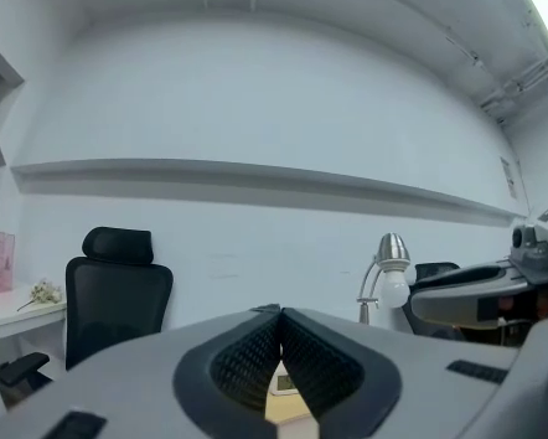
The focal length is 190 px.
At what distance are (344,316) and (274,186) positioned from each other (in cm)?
78.3

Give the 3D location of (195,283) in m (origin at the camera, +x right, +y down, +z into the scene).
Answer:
(-0.372, 0.301, 0.821)

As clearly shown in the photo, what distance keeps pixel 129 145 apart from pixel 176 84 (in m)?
0.425

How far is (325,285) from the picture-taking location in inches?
35.56

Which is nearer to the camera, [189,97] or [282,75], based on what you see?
[189,97]

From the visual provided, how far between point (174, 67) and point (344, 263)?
58.62 inches

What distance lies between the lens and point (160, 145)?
754mm

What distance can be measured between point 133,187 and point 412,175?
1.572 meters

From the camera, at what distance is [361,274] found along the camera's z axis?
940 mm

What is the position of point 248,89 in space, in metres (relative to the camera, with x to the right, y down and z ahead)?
(-0.140, -0.696, 0.883)

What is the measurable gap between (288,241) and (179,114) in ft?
2.728

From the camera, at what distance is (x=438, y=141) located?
108.2 centimetres

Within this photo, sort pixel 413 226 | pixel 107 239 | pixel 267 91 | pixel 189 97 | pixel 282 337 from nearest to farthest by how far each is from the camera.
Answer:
1. pixel 282 337
2. pixel 107 239
3. pixel 189 97
4. pixel 267 91
5. pixel 413 226

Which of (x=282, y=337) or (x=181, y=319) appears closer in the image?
(x=282, y=337)

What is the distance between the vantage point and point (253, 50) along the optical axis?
0.962 metres

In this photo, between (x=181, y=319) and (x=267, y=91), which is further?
(x=267, y=91)

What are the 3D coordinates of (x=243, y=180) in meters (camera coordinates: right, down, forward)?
(-0.156, -0.201, 0.940)

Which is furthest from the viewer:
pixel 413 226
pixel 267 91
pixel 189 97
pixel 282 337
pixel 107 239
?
pixel 413 226

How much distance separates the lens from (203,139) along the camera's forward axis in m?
0.789

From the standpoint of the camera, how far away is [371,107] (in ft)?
3.300

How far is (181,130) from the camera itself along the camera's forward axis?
78.2 cm

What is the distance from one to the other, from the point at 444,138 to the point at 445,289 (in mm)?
1753

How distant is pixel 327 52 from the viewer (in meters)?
1.070
